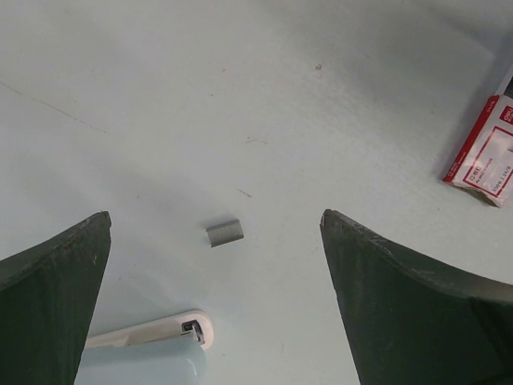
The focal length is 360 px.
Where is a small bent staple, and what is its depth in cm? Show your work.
Location: (225, 233)
Edge pixels: (209, 238), (240, 228)
Span in pixels = sqrt((240 - 209)**2 + (238 - 228)**2) = 33 px
Real span ~ 2.4 cm
Depth = focal length * real span / span in pixels = 360 * 2.4 / 33 = 26.2 cm
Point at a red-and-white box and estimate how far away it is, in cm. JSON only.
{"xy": [480, 168], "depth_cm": 24.5}
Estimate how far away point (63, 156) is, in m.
0.28
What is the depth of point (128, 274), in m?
0.28
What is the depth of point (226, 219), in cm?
27.1
